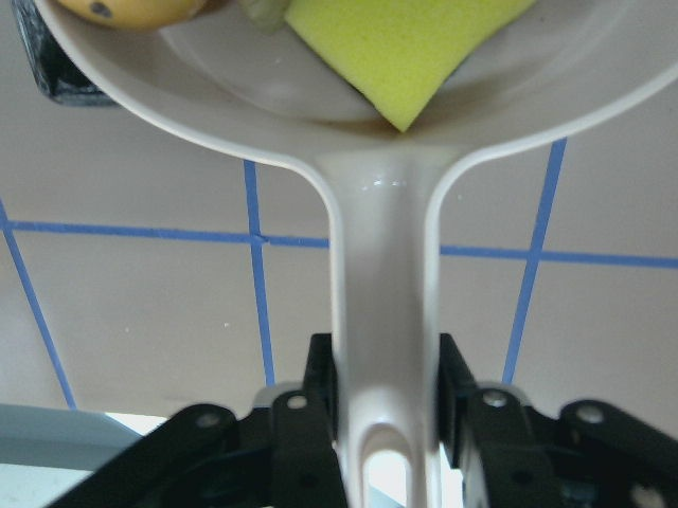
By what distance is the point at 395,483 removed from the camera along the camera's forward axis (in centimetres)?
14.2

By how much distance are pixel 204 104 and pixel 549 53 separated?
126mm

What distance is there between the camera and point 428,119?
0.613ft

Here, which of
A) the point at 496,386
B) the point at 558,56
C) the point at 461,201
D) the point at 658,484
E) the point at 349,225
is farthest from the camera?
the point at 461,201

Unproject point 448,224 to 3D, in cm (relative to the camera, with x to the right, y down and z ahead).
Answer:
(8.4, -2.3, 41.3)

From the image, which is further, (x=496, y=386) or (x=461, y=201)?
(x=461, y=201)

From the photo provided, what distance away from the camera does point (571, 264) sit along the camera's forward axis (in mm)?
415

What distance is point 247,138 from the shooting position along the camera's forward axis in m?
0.160

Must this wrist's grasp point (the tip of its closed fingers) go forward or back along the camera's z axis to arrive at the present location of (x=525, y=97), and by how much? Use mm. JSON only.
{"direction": "forward", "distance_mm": 20}

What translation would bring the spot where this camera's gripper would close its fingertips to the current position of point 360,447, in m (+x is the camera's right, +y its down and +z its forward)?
(-0.008, 0.017, -0.019)

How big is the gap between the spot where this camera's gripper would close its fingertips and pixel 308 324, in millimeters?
312

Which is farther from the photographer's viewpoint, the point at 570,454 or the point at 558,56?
the point at 558,56

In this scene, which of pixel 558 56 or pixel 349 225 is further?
pixel 558 56

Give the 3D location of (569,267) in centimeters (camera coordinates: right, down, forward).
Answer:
(18.7, 1.3, 41.7)

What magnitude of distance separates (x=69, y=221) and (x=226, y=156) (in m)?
0.167

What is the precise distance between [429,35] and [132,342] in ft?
1.439

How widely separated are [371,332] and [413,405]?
23mm

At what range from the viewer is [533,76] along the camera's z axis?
0.595 ft

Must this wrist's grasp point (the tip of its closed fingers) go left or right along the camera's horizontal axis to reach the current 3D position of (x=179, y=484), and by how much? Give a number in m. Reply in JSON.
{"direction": "left", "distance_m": 0.043}

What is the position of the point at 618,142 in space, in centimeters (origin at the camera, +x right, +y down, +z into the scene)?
(20.2, -8.2, 36.9)

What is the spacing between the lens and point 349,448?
0.140m

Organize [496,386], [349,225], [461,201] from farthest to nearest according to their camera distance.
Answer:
[461,201] > [349,225] > [496,386]

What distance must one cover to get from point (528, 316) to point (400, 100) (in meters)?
0.316

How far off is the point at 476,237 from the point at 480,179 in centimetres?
5.1

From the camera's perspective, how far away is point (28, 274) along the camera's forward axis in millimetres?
479

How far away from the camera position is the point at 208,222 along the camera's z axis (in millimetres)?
431

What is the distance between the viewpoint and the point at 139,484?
0.084m
